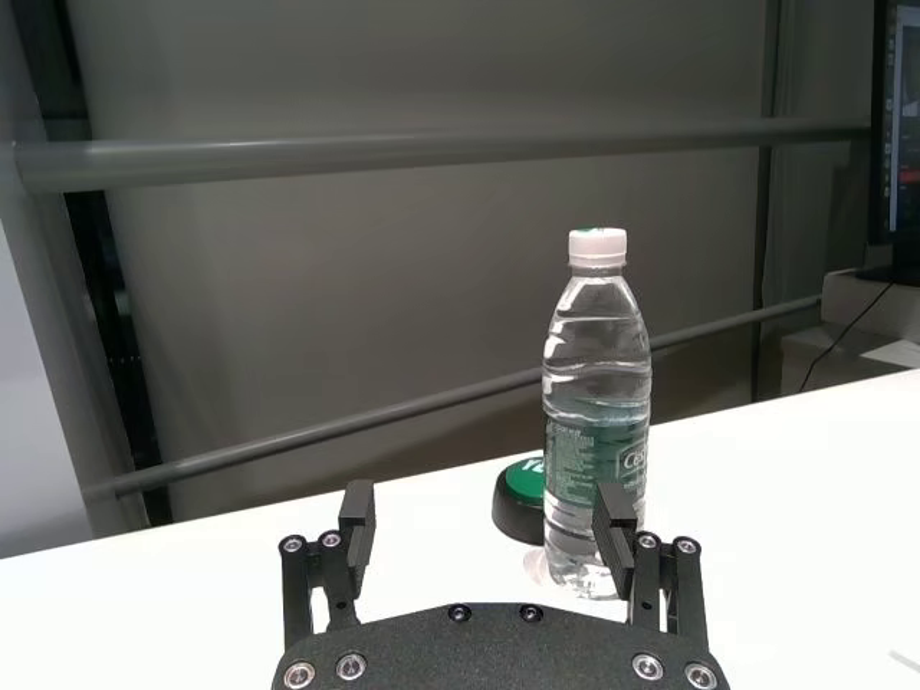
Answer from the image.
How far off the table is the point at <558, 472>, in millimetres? 85 mm
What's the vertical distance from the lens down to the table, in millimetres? 251 mm
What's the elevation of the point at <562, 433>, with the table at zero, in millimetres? 111 mm
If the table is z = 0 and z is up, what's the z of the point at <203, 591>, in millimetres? 0 mm
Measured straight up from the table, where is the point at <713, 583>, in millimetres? 0 mm
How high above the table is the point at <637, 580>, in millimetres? 158 mm
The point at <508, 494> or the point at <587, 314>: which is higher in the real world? The point at <587, 314>
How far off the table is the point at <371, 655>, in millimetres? 173 mm
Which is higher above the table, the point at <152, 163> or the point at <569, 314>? The point at <152, 163>
